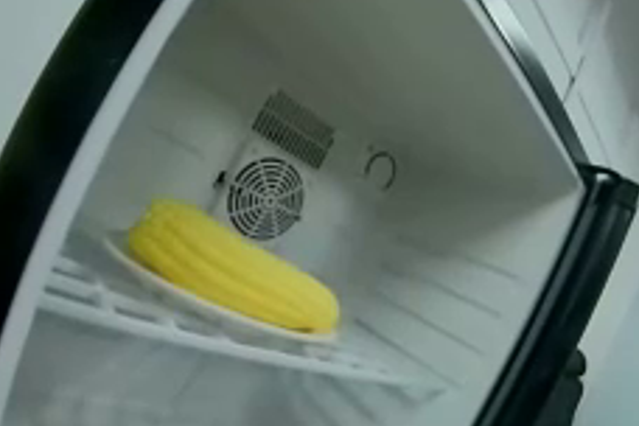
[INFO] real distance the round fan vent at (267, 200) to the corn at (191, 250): 6.4 inches
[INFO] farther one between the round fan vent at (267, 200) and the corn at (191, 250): the round fan vent
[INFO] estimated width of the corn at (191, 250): 1.8 inches
